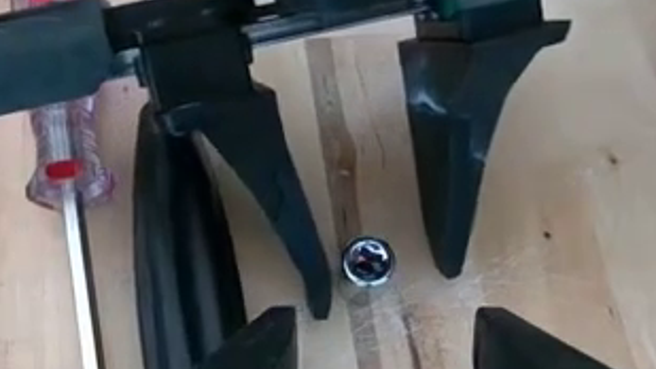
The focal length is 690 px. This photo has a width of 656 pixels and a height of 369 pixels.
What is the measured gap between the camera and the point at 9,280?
0.663 feet

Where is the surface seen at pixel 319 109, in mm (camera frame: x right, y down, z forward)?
(-3, -26, 239)

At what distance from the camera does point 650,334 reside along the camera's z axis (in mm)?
216

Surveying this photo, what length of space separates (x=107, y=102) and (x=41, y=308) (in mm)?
71

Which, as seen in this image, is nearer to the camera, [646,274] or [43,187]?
[43,187]

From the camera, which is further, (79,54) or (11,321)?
(11,321)

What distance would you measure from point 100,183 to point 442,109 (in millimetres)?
103

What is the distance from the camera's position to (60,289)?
20.3 cm

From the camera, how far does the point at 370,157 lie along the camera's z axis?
23.3cm

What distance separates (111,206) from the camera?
0.698ft

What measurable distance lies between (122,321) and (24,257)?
0.122ft

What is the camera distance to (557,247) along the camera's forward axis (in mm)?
226

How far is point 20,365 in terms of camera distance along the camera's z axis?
192 mm

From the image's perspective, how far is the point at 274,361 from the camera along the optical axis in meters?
0.08

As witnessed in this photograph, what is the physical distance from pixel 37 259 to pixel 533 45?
15.5 centimetres

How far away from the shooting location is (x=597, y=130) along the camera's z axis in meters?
0.25

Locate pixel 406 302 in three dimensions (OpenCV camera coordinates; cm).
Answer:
(2.4, 3.7, 21.3)

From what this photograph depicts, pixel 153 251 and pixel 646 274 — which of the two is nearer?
pixel 153 251

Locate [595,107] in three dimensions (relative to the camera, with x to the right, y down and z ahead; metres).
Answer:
(0.097, -0.028, 0.252)

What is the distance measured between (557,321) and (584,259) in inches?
0.95

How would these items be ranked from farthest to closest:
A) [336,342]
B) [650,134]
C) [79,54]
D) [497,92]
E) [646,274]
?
1. [650,134]
2. [646,274]
3. [336,342]
4. [497,92]
5. [79,54]

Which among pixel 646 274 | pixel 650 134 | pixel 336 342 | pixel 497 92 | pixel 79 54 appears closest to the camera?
pixel 79 54

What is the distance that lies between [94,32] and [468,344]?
5.42 inches
